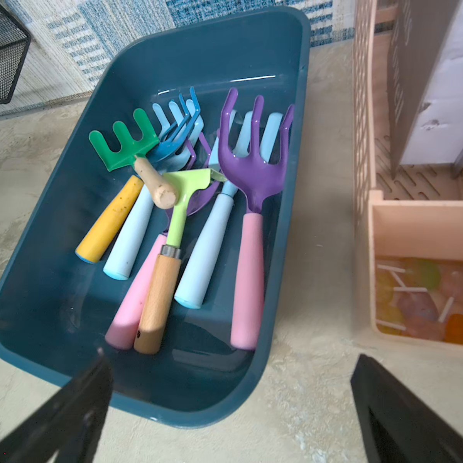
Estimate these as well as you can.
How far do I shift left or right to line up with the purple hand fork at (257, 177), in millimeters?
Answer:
20 right
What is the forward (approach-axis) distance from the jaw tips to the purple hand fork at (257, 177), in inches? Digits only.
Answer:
7.1
